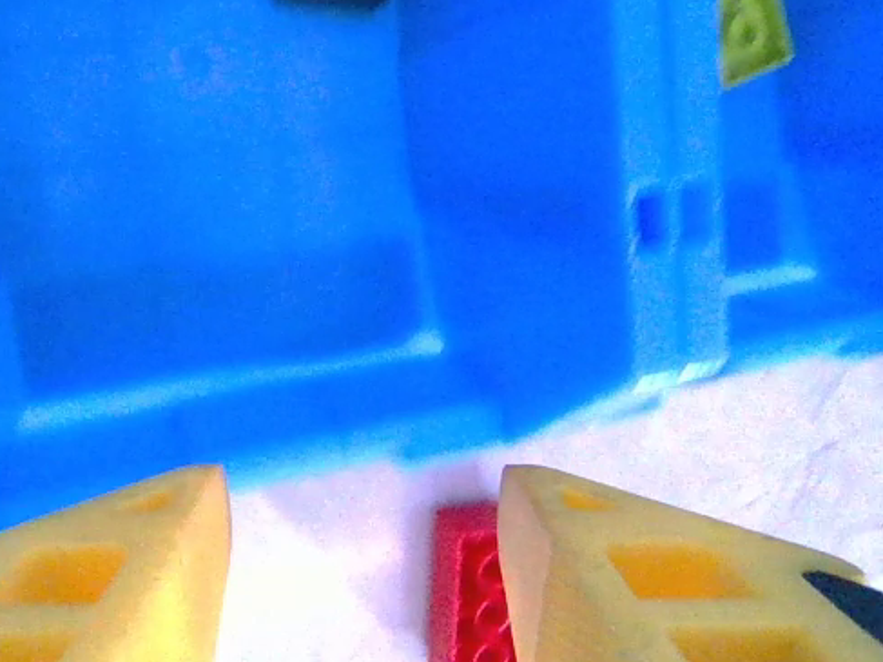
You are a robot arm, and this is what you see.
**Question:** If the cropped lime brick @ (753, 19) were knocked directly away from the red lego @ (470, 635), would it slide toward the right or left edge of the picture?
**Answer:** right

**Question:** Suppose the picture were reflected as in a mirror. Where would the gripper sit relative to the cropped lime brick @ (753, 19), left or right?
**Answer:** right

**Question:** If we cropped this photo down to only its right half, would the part of the blue bin @ (136, 218) still be in it?
**Answer:** no

